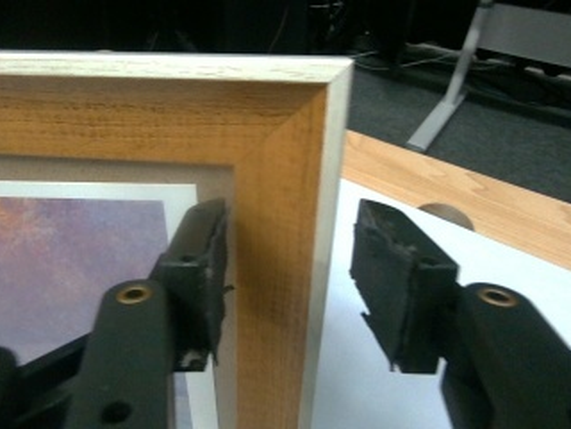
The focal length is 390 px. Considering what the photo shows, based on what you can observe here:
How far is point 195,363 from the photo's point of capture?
0.070 meters

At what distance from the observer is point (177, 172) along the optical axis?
0.301ft

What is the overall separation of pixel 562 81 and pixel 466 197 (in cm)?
175.5

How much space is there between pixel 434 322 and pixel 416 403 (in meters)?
0.174

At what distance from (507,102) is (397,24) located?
56.3 centimetres

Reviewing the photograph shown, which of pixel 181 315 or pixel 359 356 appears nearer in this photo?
pixel 181 315

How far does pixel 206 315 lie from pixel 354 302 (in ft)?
0.683

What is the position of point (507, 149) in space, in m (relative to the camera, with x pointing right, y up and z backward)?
(0.791, 0.233, -1.453)

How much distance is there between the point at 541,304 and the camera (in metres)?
0.270

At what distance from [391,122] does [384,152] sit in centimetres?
120.3

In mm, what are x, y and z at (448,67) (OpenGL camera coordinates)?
(726, 660, -1795)

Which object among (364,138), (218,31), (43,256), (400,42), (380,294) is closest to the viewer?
(380,294)

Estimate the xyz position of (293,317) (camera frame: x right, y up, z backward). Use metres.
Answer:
(0.002, -0.026, -0.097)

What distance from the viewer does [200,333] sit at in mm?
71

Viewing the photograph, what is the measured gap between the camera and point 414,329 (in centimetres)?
7.7

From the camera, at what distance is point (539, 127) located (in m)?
1.554

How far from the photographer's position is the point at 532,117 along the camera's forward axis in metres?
1.605

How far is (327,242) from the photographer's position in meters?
0.088

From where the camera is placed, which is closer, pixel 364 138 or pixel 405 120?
pixel 364 138

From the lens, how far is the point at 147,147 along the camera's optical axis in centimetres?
9.4

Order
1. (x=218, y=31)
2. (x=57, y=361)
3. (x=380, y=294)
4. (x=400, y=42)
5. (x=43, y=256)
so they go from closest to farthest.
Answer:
(x=57, y=361), (x=380, y=294), (x=43, y=256), (x=218, y=31), (x=400, y=42)

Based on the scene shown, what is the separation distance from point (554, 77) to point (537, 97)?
197 mm

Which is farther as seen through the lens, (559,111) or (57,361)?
(559,111)
